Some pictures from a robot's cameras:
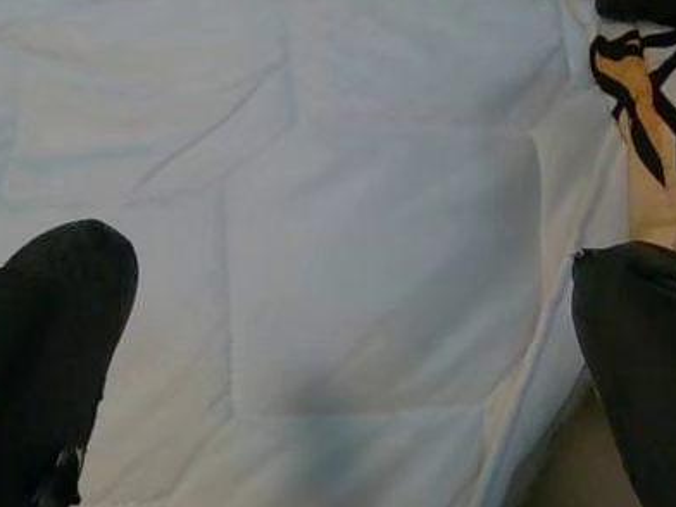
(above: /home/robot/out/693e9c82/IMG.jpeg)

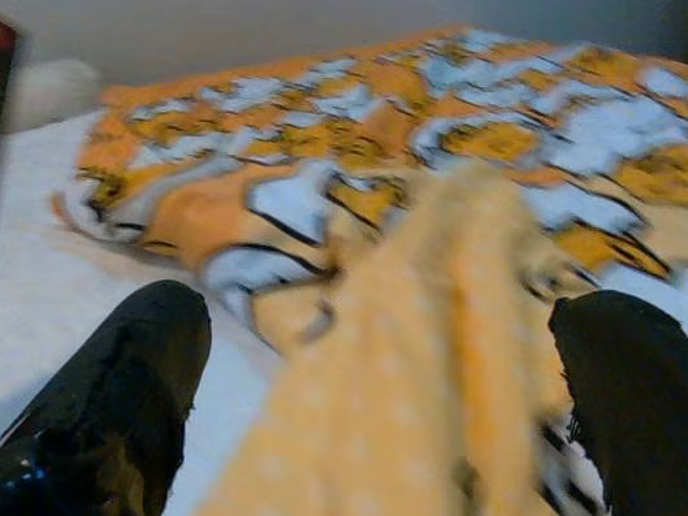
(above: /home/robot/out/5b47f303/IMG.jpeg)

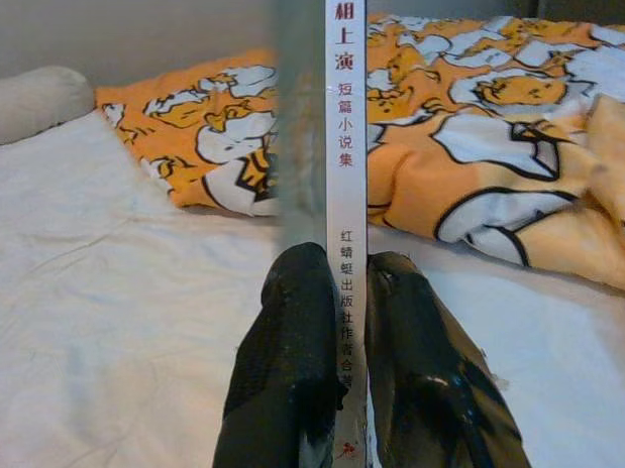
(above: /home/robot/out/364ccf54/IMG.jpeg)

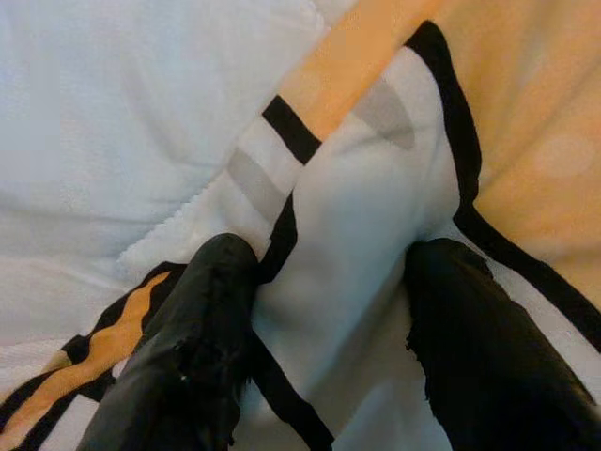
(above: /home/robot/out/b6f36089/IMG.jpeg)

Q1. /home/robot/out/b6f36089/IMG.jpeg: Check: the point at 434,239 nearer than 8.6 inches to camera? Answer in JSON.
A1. {"result": true}

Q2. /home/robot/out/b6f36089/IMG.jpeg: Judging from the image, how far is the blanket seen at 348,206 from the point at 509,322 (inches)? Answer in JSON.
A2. {"result_in": 1.4}

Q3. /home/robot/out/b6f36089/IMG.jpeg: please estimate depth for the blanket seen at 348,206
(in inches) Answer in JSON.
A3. {"result_in": 3.2}

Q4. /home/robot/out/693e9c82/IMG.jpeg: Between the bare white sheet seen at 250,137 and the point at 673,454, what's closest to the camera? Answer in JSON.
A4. {"result": "point at 673,454"}

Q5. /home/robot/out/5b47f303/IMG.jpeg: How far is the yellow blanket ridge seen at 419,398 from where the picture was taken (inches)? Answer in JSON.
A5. {"result_in": 9.2}

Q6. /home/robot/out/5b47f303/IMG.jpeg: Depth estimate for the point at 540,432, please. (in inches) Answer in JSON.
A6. {"result_in": 8.6}

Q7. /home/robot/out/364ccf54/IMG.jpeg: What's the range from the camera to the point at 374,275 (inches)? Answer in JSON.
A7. {"result_in": 3.3}

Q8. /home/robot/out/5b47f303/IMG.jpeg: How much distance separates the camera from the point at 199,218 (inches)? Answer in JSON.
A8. {"result_in": 15.8}

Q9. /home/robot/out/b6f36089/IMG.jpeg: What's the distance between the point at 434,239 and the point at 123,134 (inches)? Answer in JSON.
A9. {"result_in": 3.5}

